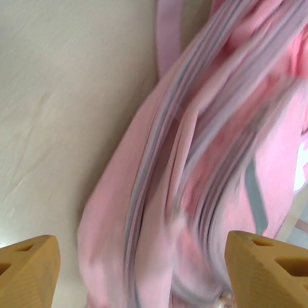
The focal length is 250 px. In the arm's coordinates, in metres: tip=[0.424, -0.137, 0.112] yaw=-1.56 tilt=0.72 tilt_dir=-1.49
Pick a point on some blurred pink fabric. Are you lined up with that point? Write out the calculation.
Blurred pink fabric: at (210, 160)
Going straight down, the gripper lands at: (44, 163)
Gap right in the picture ≈ 0.082 m
Gap up in the picture ≈ 0.001 m
Picture right, in the arm's axes = (cos(yaw), sin(yaw)) = (cos(-1.56), sin(-1.56)) = (0.011, -1.000)
Picture up, in the arm's axes = (-sin(yaw), cos(yaw)) = (1.000, 0.011)
Move = gap right × picture right + gap up × picture up = 0.082 × (0.011, -1.000) + 0.001 × (1.000, 0.011) = (0.002, -0.082) m
New position = tip + move = (0.424, -0.137) + (0.002, -0.082) = (0.426, -0.219) m
Length of the move = √(0.002² + (-0.082)²) = 0.082 m
Lined up (within 0.02 m)? 0.082 ≥ 0.02, so no
